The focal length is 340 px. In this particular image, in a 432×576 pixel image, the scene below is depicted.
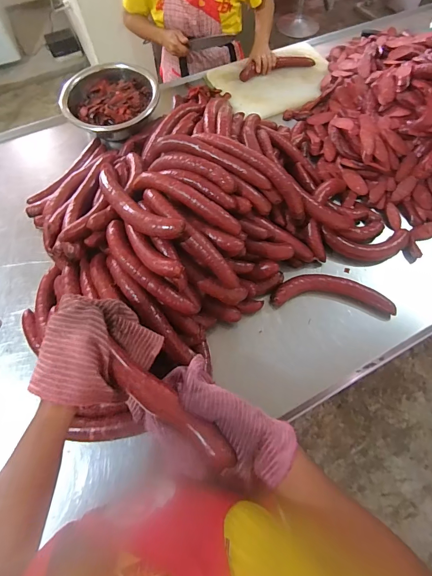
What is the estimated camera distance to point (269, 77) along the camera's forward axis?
41.58 inches

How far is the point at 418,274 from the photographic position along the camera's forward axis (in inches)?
63.73

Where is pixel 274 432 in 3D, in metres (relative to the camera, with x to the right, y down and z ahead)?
(0.084, 0.194, 0.524)

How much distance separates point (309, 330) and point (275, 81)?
843 mm

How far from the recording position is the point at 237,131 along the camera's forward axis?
0.780 metres

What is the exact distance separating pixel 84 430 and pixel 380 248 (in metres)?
0.745

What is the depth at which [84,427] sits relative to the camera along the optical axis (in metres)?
0.697

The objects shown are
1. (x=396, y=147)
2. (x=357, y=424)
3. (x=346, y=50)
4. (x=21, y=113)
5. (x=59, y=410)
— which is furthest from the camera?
(x=21, y=113)

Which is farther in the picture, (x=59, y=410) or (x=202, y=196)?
(x=202, y=196)

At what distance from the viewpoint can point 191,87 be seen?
41.73 inches

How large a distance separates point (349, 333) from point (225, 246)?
0.352 metres

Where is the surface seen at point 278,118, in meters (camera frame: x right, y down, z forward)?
(0.204, -0.550, 0.990)

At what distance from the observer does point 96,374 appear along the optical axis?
0.520m

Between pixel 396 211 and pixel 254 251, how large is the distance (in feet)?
1.436

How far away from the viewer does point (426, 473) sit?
1.496 meters

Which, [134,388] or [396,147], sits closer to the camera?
[134,388]

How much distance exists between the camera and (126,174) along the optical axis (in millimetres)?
808

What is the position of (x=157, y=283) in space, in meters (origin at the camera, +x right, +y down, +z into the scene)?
(-0.113, -0.018, 0.664)

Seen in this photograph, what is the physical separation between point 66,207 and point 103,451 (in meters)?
0.521

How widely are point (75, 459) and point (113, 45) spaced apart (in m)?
1.891

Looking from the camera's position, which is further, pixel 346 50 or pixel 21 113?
pixel 21 113

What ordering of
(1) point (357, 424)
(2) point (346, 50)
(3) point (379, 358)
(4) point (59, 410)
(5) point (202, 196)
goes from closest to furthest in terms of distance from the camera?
(4) point (59, 410) → (5) point (202, 196) → (3) point (379, 358) → (2) point (346, 50) → (1) point (357, 424)

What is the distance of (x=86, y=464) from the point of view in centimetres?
71.0
